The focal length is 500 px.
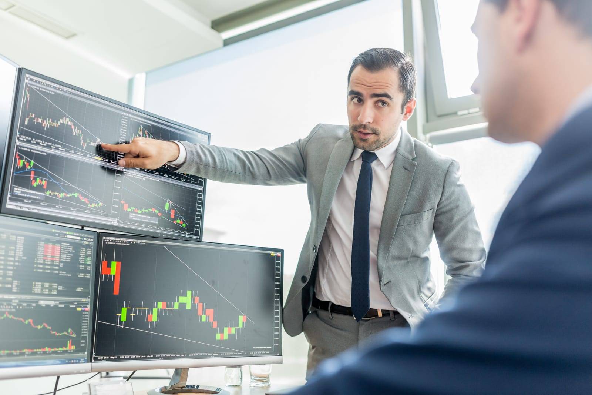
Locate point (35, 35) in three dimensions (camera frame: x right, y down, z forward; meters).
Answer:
(-1.50, -0.94, 2.91)

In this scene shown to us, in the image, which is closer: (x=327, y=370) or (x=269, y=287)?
(x=327, y=370)

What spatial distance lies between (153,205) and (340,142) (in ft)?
2.36

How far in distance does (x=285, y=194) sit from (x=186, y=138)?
1.02 metres

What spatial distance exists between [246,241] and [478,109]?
4.60 feet

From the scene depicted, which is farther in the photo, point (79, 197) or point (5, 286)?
point (79, 197)

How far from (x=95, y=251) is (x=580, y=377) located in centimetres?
133

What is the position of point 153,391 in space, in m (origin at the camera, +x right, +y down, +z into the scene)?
(-0.44, 0.59, 1.54)

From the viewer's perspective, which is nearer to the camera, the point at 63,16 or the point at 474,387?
the point at 474,387

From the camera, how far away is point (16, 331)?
120 cm

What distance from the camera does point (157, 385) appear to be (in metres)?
2.72

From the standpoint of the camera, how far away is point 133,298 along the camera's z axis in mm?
1475

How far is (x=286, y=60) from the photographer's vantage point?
2.99 m

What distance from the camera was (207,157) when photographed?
5.61 feet

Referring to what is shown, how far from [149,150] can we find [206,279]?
1.46 feet

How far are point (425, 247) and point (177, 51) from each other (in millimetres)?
2175

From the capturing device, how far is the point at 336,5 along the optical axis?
2.87 m

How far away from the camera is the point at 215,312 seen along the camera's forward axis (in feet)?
5.32

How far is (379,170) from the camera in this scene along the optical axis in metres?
1.82

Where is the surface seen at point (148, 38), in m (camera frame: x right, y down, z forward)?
(-0.88, -0.95, 3.03)

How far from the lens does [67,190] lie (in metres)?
1.42

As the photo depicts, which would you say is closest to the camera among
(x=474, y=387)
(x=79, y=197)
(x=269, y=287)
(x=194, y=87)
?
(x=474, y=387)

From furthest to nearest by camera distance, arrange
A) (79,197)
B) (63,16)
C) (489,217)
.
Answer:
(63,16) → (489,217) → (79,197)
